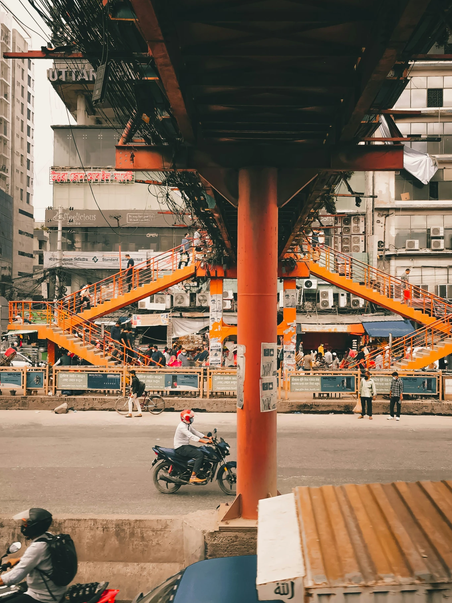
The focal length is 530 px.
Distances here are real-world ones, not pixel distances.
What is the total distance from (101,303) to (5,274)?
45924 millimetres

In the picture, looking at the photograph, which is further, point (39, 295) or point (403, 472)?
point (39, 295)

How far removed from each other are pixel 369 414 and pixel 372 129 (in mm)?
11356

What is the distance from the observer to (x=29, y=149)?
257ft

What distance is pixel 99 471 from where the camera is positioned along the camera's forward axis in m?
10.6

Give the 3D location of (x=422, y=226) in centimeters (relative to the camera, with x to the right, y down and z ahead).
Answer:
(1355, -518, 3629)

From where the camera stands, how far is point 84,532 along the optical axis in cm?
594

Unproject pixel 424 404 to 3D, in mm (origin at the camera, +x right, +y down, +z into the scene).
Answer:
(6437, 3322, 17182)

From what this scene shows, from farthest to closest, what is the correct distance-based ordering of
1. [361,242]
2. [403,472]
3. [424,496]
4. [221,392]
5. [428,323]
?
1. [361,242]
2. [428,323]
3. [221,392]
4. [403,472]
5. [424,496]

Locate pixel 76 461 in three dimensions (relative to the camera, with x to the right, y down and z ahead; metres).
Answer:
(-3.15, 3.37, 11.34)

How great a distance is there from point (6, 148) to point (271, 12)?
239 ft

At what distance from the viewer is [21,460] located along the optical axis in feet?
37.7

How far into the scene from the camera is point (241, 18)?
430cm

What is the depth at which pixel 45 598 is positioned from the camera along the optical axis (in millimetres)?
4469

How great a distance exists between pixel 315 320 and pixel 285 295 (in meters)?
8.01

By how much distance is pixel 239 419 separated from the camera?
6.47 meters

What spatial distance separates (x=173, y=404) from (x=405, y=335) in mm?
13843

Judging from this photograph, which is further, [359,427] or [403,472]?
[359,427]

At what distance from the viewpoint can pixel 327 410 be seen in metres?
17.3

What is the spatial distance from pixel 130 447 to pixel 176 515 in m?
5.83

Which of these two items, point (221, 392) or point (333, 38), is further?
point (221, 392)

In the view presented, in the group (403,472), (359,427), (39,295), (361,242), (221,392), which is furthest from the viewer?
(39,295)

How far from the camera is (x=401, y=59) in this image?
4957 mm
